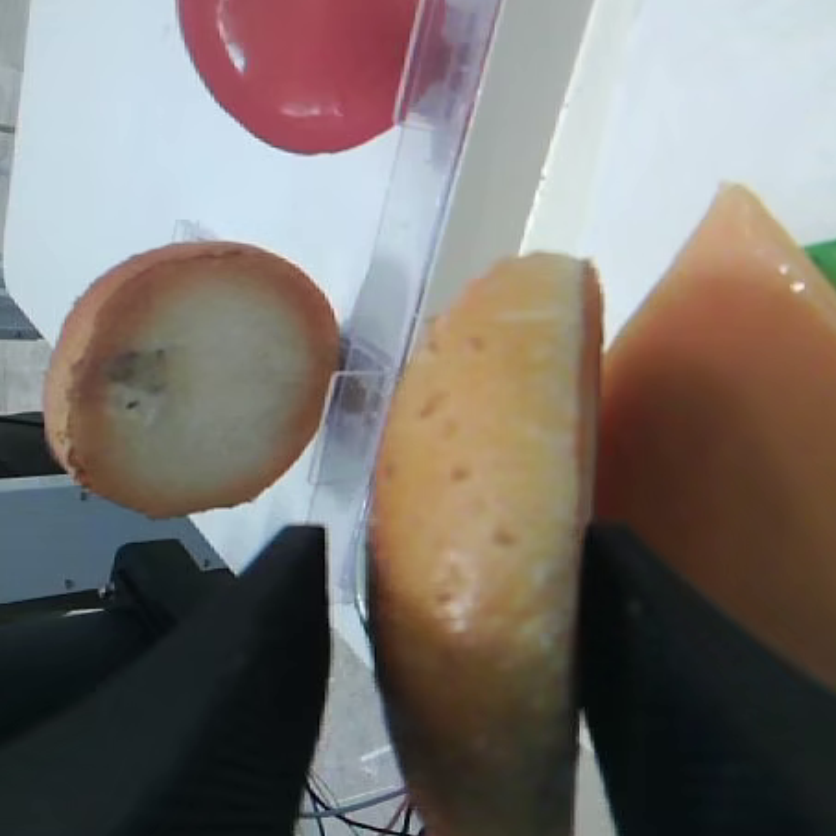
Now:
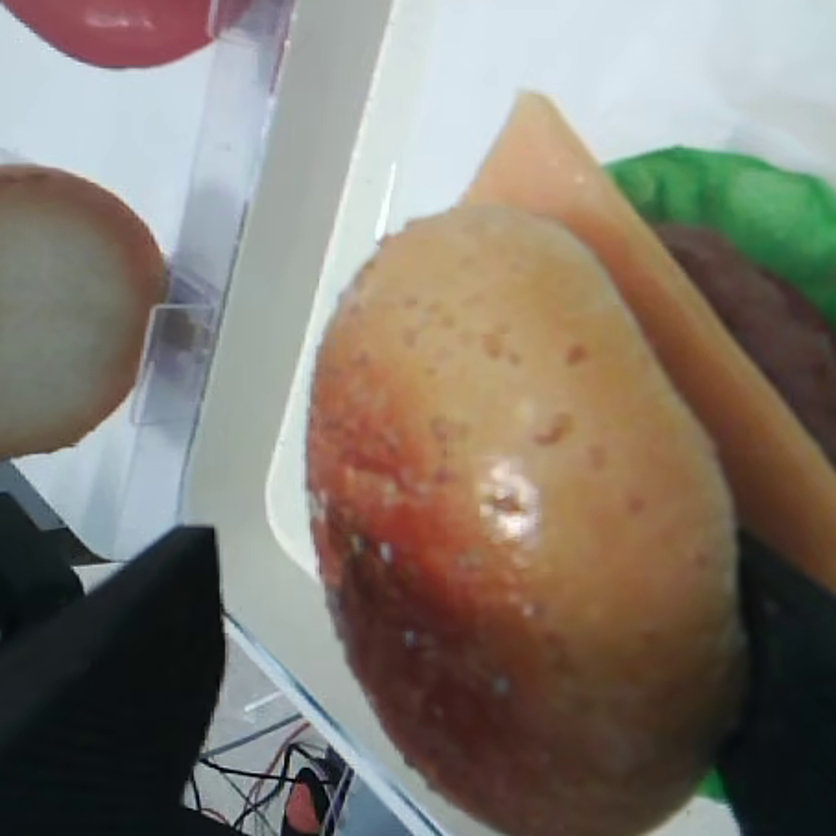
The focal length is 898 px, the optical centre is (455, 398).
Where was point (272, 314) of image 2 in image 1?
hidden
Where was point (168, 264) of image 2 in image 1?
[342, 332]
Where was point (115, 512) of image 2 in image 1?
hidden
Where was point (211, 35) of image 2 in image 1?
[394, 121]
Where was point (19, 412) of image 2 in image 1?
[207, 469]
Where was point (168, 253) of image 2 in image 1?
[342, 321]
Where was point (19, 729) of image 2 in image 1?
on the gripper
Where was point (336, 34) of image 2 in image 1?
[516, 119]
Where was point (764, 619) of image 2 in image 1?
on the gripper
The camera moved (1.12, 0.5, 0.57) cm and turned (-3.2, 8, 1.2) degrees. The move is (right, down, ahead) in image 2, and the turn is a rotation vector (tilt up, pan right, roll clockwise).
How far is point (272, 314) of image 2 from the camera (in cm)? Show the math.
In image 1: hidden, so can't triangulate
Depth by eye ≈ 25.7 cm
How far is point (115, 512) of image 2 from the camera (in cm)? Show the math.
In image 1: hidden, so can't triangulate
Depth by eye ≈ 34.9 cm
